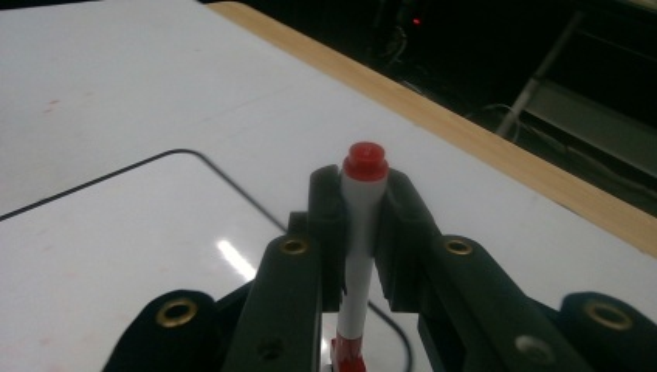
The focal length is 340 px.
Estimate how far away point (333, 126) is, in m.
0.30
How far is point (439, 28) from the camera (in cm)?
161.0
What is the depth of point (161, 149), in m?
0.24
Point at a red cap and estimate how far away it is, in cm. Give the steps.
Position in the image: (366, 165)
Edge pixels: (344, 161), (386, 161)
Apparent span = 386 - 344 = 42 px
Real span ≈ 1.1 cm
Depth = focal length · real span / apparent span = 340 · 1.1 / 42 = 8.9 cm
